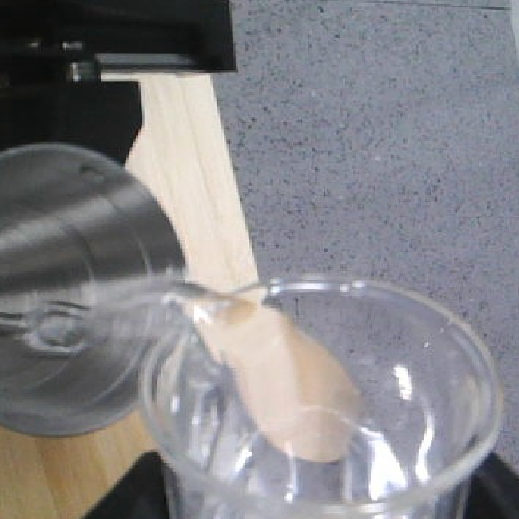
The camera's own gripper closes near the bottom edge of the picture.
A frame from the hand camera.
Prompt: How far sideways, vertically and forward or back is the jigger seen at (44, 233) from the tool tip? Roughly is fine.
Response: Left by 5 cm, then up by 4 cm, then forward by 2 cm

